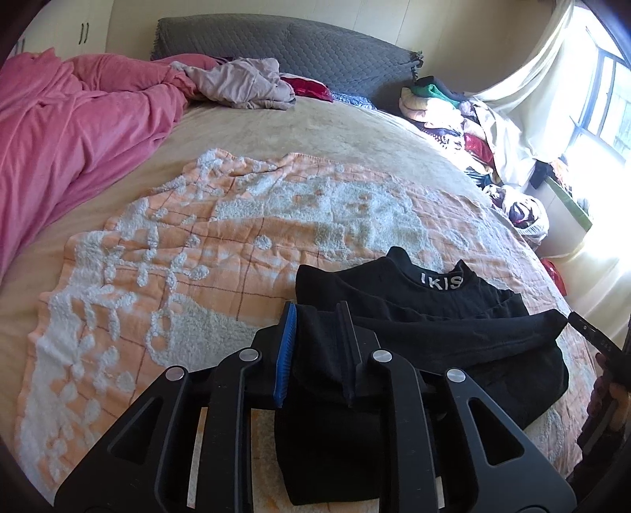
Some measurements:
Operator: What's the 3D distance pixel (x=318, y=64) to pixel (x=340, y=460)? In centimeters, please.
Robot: ~200.6 centimeters
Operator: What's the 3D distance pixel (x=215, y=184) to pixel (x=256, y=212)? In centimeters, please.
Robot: ~9.3 centimeters
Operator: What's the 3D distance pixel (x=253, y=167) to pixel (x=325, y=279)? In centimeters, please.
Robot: ~27.7 centimeters
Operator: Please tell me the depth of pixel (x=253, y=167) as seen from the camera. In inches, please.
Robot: ~15.9 inches
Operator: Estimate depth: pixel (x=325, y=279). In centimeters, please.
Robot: ~22.5 centimeters
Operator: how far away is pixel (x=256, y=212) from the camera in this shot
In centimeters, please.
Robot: ~31.8 centimeters
